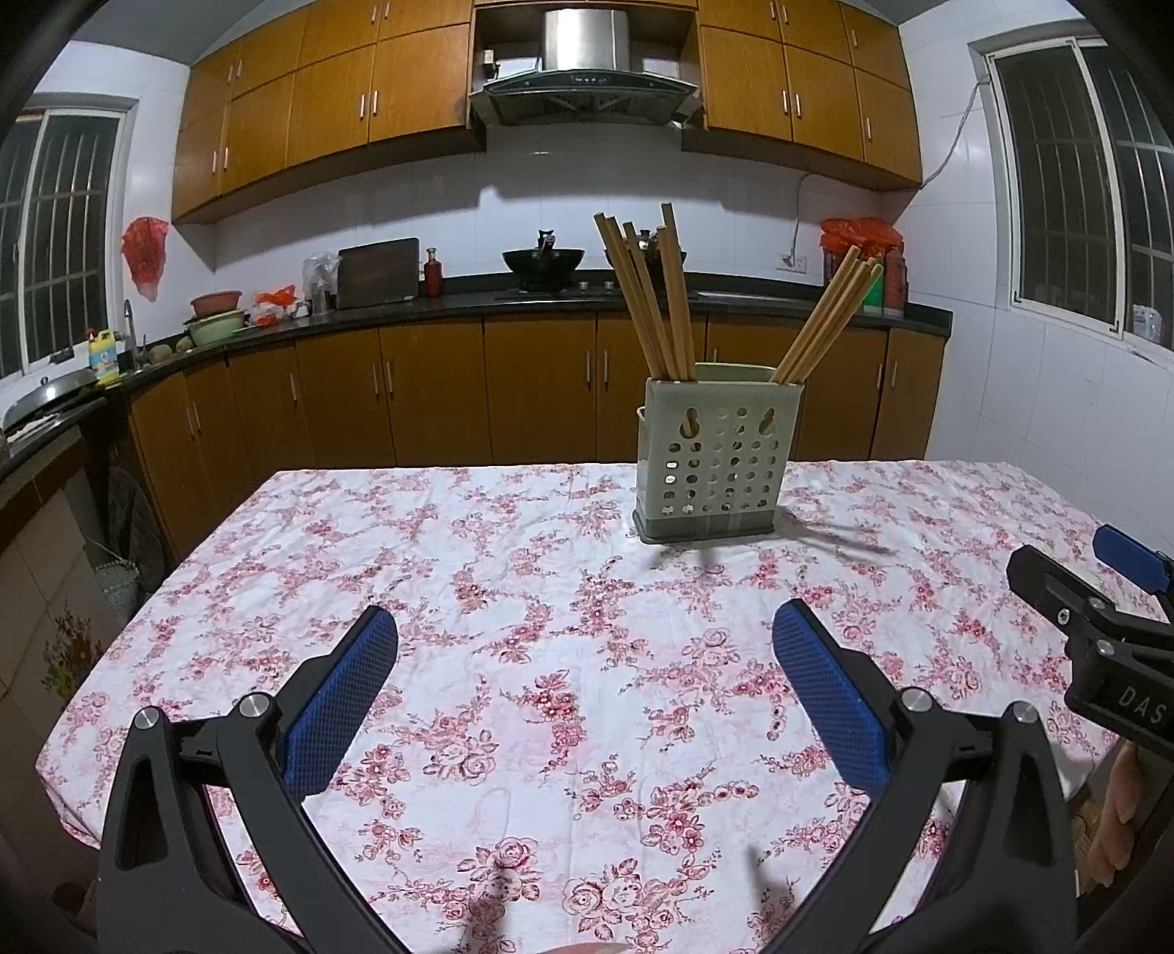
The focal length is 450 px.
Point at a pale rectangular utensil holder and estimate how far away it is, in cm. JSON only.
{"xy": [715, 435], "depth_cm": 35.4}
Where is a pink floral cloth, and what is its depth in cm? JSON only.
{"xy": [585, 750], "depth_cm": 21.0}
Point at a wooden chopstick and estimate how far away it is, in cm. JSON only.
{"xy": [784, 372], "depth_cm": 34.1}
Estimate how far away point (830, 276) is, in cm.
180.2
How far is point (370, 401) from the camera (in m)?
1.530
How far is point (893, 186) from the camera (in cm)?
151.1
